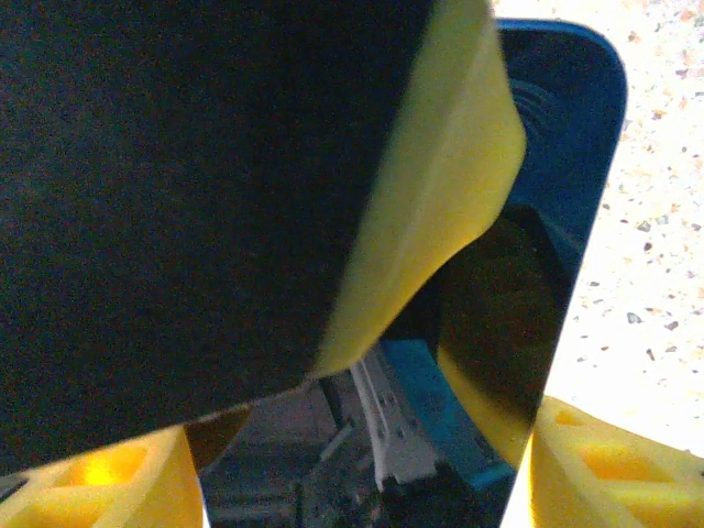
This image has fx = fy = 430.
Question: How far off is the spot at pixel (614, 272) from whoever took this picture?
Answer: 12.2 centimetres

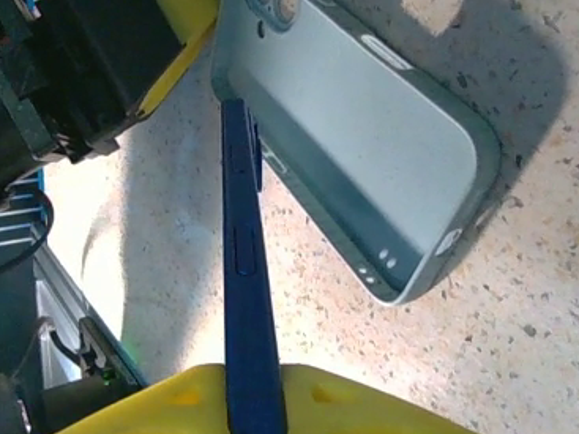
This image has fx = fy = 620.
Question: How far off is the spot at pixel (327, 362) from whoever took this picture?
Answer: 26.6 centimetres

